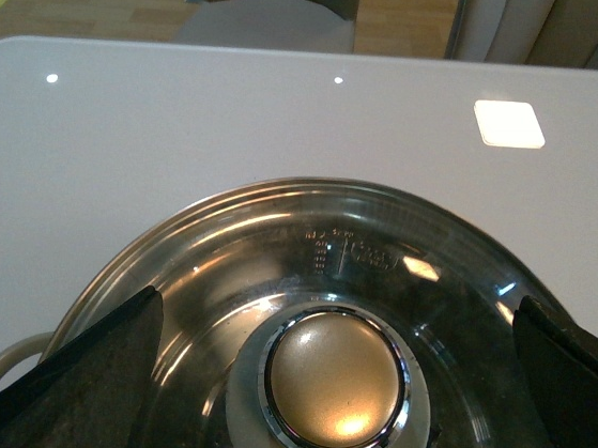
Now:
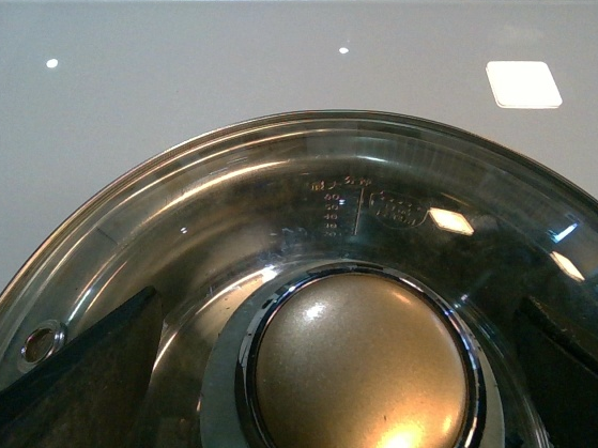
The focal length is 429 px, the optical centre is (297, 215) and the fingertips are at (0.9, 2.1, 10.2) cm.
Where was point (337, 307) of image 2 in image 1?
[322, 335]
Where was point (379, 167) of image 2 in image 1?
[361, 223]
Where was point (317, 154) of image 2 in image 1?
[311, 210]
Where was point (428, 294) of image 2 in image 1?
[383, 331]
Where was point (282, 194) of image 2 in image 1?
[281, 240]
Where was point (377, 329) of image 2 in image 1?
[346, 350]
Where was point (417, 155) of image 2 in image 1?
[393, 216]
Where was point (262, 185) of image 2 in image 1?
[265, 233]
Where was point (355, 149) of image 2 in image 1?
[342, 208]
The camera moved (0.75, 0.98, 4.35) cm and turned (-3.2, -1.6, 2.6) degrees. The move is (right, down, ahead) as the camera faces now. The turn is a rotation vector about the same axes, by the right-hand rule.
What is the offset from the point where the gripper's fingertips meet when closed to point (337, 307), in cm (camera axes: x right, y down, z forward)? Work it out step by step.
In image 1: (322, 335)
Lens distortion: small
With the camera's turn undone = (322, 335) rotated by (3.2, 1.6, -2.6) degrees = (338, 308)
Parallax in x = 338 − 337 = 1 px, too small to triangulate
Depth by eye ≈ 8.6 cm
Right of the camera = (x − centre x) × depth / focal length = (337 − 297) × 8.6 / 429 = 0.8 cm
Down from the camera = (y − centre y) × depth / focal length = (307 − 215) × 8.6 / 429 = 1.8 cm
Offset = (right, down, depth) − fingertips = (0.8, 1.8, 8.6) − (0.9, 2.1, 10.2) = (-0.1, -0.3, -1.6) cm
Would the fingertips close on that exact spot? maybe
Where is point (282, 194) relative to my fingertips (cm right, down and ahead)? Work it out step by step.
In image 1: (281, 240)
Lens distortion: small
With the camera's turn undone = (281, 240) rotated by (3.2, 1.6, -2.6) degrees = (294, 216)
Parallax in y = 216 − 194 = 22 px
Pixels from centre = 216 − 215 = 1 px
Depth = (focal length × move down − pixels from centre × move ahead) / parallax = (429 × 0.98 − 1 × 4.35) / 22 = (420.42 − 4.35) / 22 = 416.07 / 22 = 18.9 cm
Right of the camera = (x − centre x) × depth / focal length = (282 − 297) × 18.9 / 429 = -0.7 cm
Down from the camera = (y − centre y) × depth / focal length = (194 − 215) × 18.9 / 429 = -0.9 cm
Offset = (right, down, depth) − fingertips = (-0.7, -0.9, 18.9) − (0.9, 2.1, 10.2) = (-1.6, -3.0, 8.7) cm
Would the fingertips close on that exact spot? no
